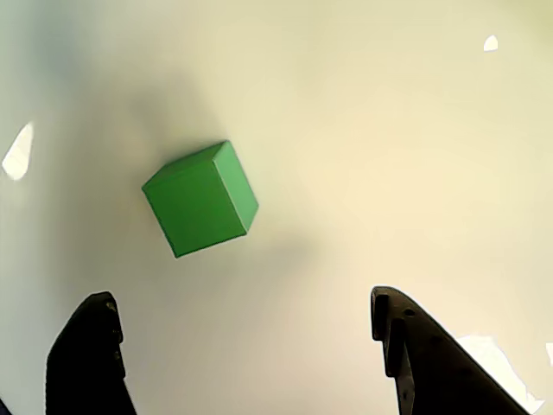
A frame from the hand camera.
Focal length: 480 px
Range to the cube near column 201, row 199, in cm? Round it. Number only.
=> 11
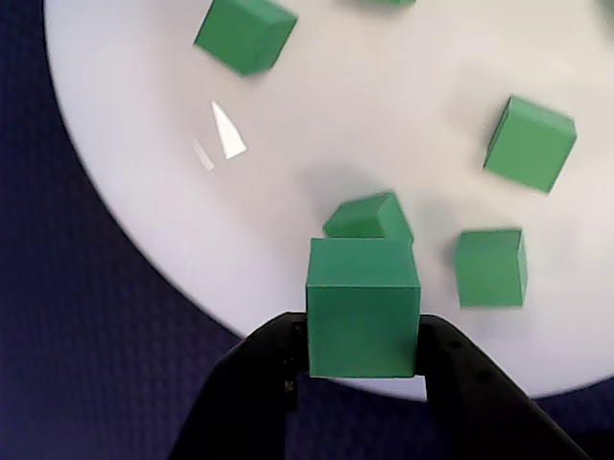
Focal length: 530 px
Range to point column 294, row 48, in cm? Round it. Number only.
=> 18
